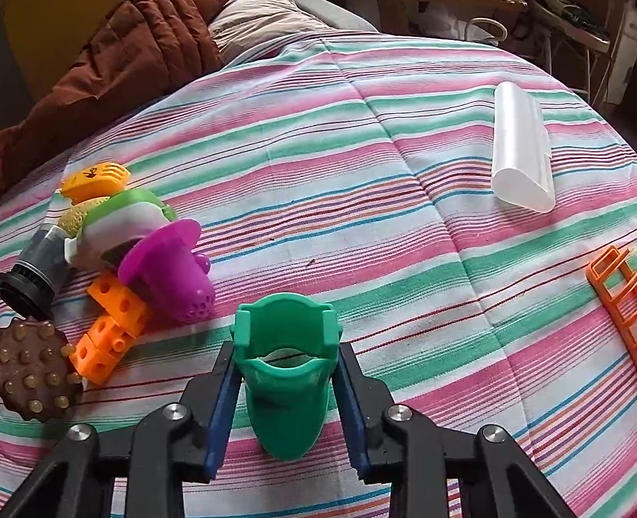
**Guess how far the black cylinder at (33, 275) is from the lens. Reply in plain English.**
153 millimetres, roughly.

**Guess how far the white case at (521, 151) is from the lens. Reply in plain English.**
194 millimetres, roughly.

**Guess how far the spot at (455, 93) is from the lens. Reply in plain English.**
280 millimetres, roughly.

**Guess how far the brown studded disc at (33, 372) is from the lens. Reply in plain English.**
117 millimetres, roughly.

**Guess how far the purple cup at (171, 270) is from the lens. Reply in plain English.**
156 millimetres, roughly.

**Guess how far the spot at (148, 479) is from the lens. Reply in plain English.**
47 millimetres, roughly.

